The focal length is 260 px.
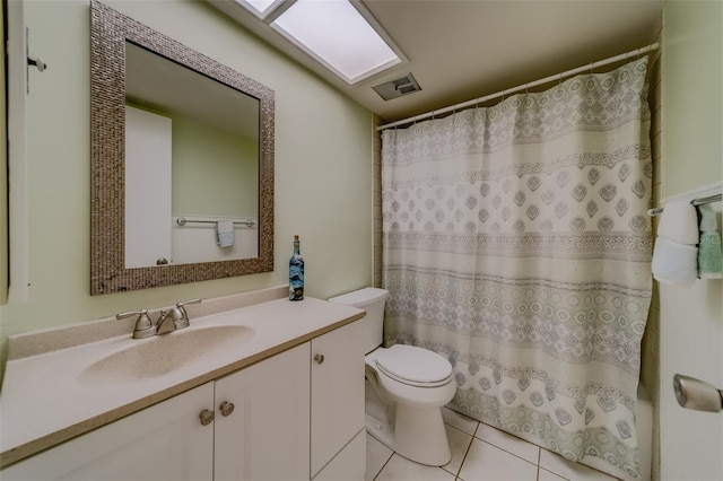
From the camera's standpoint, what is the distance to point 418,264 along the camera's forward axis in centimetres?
189

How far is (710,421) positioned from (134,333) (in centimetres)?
165

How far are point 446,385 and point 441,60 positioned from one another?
5.75 feet

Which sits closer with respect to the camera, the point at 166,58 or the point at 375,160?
the point at 166,58

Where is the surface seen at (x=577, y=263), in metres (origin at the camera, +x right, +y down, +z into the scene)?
(1.11, 0.12, 1.33)

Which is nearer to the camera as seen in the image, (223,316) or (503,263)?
(223,316)

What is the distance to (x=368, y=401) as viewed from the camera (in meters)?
1.66

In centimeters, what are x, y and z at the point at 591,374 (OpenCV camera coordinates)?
(119, 69, 133)

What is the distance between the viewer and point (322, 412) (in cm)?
98

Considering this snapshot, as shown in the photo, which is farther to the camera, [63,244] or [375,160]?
[375,160]

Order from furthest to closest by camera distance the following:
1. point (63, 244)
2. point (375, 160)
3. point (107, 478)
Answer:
point (375, 160)
point (63, 244)
point (107, 478)

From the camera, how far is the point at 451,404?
1762 millimetres

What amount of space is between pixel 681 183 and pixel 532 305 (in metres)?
0.81

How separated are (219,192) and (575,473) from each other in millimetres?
2204

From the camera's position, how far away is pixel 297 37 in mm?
1304

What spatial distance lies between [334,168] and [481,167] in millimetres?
949

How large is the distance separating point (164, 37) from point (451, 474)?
2.30 meters

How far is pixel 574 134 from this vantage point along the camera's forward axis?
1.34 meters

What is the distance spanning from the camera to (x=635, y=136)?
121cm

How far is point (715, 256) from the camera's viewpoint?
2.16 ft

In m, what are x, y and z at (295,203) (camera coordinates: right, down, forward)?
(-0.38, -0.21, 1.47)

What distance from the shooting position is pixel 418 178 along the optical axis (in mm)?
1914

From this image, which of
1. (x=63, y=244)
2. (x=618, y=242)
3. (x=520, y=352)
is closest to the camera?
(x=63, y=244)
